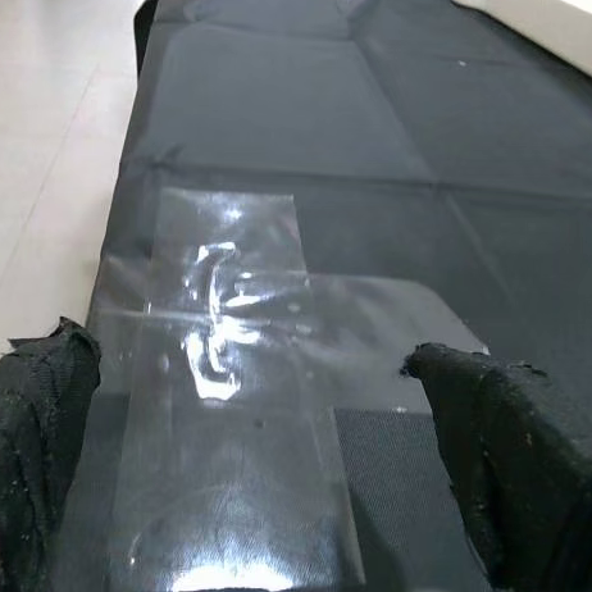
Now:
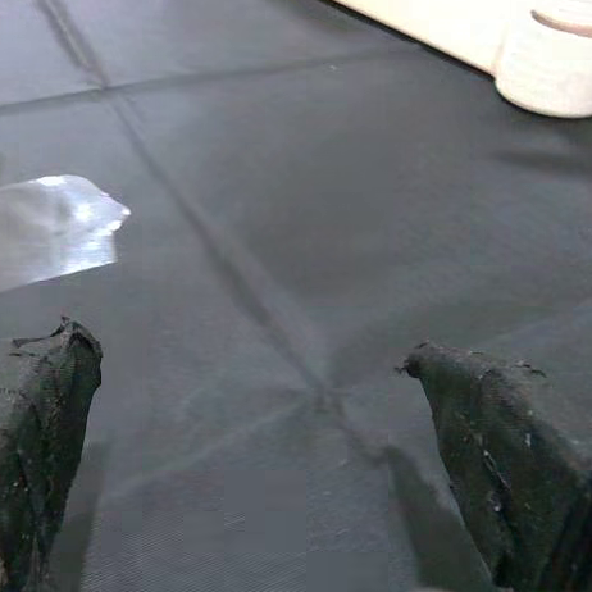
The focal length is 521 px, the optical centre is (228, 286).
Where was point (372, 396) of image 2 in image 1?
out of view
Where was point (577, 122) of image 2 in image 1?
out of view
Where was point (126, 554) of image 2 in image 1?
out of view
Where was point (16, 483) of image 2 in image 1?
on the gripper
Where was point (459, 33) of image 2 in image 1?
out of view
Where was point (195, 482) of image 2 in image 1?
out of view
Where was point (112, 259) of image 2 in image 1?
hidden
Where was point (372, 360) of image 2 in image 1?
out of view
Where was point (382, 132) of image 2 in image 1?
out of view
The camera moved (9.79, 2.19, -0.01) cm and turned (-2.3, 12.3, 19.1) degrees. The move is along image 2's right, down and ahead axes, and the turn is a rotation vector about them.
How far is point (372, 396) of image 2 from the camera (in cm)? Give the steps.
In image 1: out of view, so can't triangulate
Estimated depth ≈ 15.5 cm
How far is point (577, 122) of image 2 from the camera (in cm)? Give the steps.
In image 1: out of view, so can't triangulate
Estimated depth ≈ 26.3 cm
